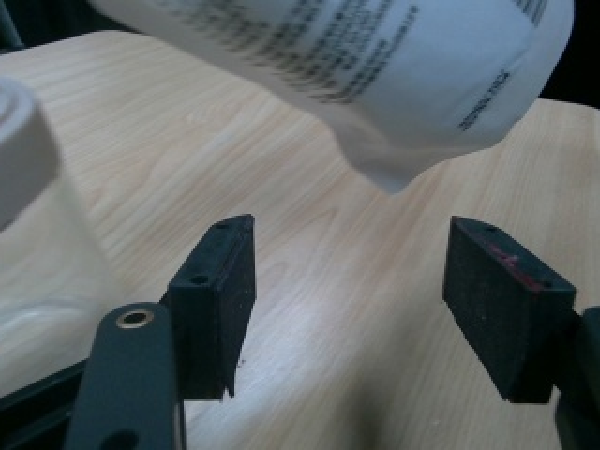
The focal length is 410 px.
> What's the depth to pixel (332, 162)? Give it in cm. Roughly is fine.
26
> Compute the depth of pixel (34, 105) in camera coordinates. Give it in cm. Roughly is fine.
10
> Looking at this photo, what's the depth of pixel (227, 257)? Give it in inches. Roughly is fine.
3
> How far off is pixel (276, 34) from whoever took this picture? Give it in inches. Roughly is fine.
4
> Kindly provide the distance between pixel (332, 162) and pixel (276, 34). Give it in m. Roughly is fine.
0.17
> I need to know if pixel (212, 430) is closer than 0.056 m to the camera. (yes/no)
no
